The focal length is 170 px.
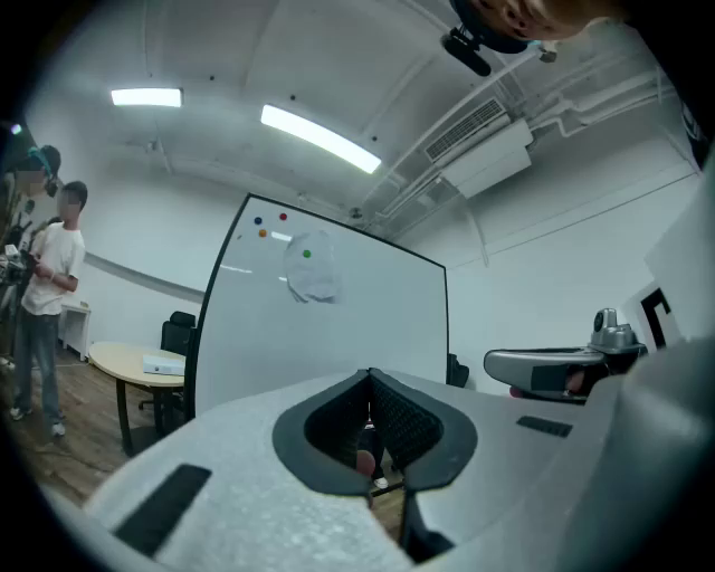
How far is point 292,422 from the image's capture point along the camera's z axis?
5.2 centimetres

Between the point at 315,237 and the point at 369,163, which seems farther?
the point at 369,163

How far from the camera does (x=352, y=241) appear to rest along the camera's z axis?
0.78m

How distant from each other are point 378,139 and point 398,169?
18.34 inches

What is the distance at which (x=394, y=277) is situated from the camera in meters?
0.85

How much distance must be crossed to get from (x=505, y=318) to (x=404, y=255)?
123.6cm

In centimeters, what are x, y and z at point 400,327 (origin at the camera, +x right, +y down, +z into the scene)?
(18.7, 20.5, 80.0)

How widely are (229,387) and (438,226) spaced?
2.71 metres

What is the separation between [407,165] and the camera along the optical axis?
1.89 metres

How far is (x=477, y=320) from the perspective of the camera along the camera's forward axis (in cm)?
152.1

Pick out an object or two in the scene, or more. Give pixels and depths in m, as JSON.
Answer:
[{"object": "whiteboard", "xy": [334, 325], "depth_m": 0.654}]

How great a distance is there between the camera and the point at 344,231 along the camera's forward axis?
2.542 ft

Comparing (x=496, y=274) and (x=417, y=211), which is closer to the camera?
(x=496, y=274)

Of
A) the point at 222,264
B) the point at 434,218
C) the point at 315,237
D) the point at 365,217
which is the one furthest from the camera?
the point at 365,217

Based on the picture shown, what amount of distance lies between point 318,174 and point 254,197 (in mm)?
1905

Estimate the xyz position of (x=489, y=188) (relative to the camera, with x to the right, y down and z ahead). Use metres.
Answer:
(1.586, -1.220, 1.623)

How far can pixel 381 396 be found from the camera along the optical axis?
89 millimetres

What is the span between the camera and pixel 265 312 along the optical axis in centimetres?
54.6
